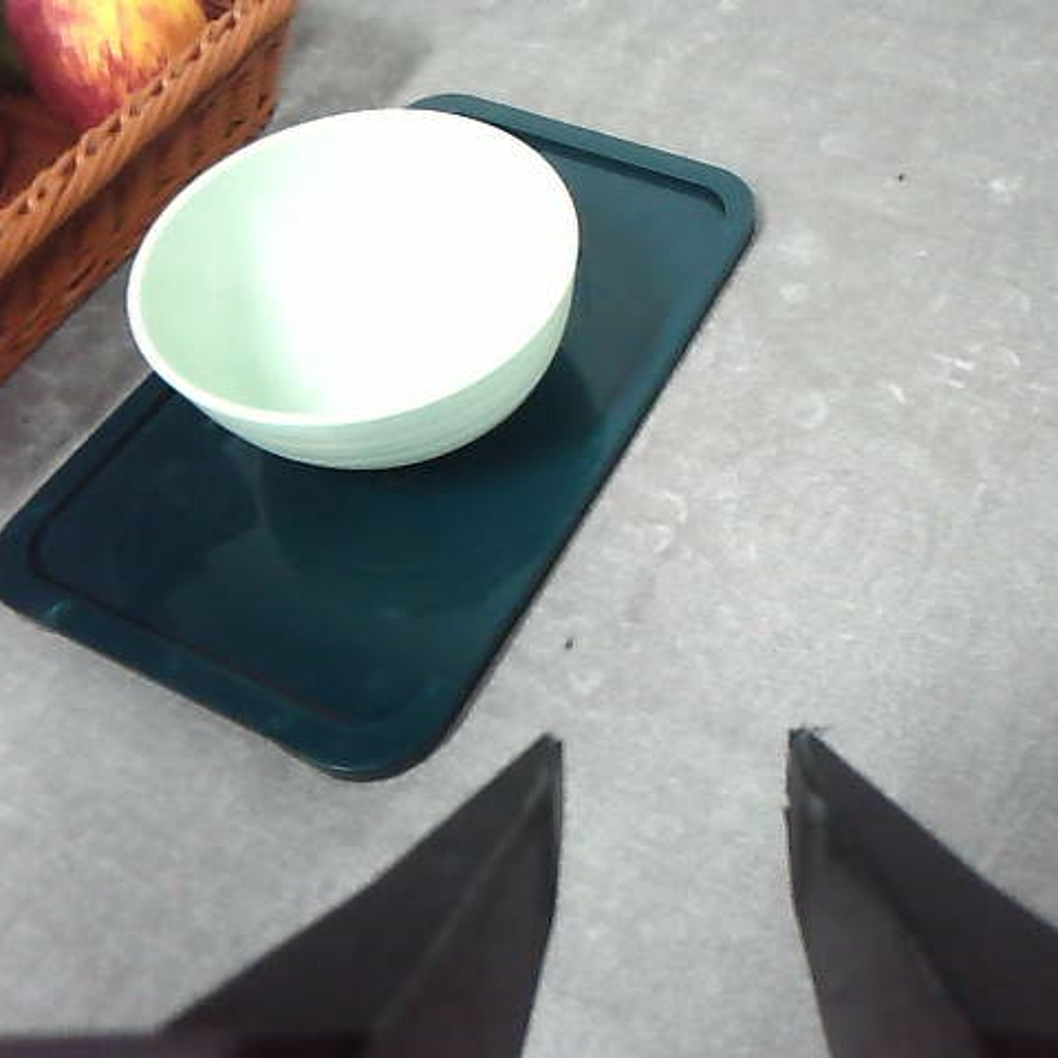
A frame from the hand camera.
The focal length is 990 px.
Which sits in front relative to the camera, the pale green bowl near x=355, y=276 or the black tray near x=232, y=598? The black tray, it seems.
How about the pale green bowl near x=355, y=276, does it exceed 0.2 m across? No.
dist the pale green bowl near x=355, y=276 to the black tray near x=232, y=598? roughly 4.8 in
